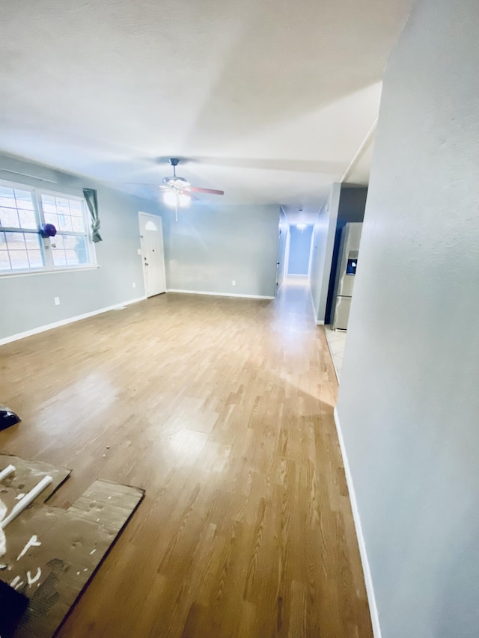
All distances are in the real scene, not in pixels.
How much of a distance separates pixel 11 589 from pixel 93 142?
145 inches

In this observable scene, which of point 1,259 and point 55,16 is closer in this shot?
point 55,16

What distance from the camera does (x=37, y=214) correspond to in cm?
387

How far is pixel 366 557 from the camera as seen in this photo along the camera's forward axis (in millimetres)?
1173

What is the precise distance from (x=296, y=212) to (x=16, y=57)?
24.0 ft

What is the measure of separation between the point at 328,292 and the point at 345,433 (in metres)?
3.72

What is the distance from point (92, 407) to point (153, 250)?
5338mm

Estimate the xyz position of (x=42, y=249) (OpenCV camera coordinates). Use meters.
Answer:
(-3.10, -1.10, 4.01)

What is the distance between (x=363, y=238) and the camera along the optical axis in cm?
177

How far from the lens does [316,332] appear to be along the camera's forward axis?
4480 mm

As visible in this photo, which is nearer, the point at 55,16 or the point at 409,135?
the point at 409,135

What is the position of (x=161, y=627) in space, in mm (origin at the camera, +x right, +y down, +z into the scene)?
(-306, 1205, 996)

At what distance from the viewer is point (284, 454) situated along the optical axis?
185cm

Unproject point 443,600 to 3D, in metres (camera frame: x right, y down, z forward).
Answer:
(0.50, 0.69, 0.62)

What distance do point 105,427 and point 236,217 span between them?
6030mm

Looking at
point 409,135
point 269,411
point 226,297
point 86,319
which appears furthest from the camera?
point 226,297

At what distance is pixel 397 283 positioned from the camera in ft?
3.60

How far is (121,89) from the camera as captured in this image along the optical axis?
72.7 inches

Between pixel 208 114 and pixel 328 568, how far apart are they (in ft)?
10.3

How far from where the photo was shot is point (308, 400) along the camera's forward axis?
8.18ft

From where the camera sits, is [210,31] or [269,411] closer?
[210,31]

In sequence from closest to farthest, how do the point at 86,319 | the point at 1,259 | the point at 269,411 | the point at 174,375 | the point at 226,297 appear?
the point at 269,411
the point at 174,375
the point at 1,259
the point at 86,319
the point at 226,297

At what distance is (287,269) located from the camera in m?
12.5
